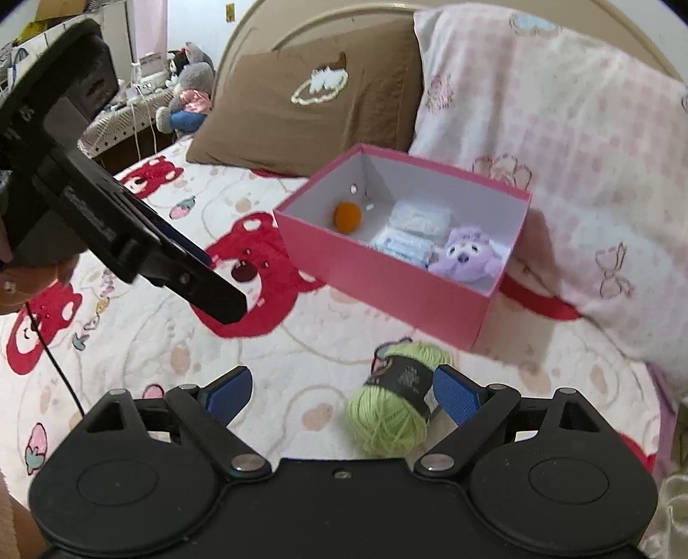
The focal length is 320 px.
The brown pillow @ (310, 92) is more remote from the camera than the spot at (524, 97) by twenty-four centimetres.
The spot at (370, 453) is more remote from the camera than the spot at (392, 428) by four centimetres.
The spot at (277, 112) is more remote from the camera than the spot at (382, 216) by nine centimetres.
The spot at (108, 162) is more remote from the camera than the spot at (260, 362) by seventy-one centimetres.
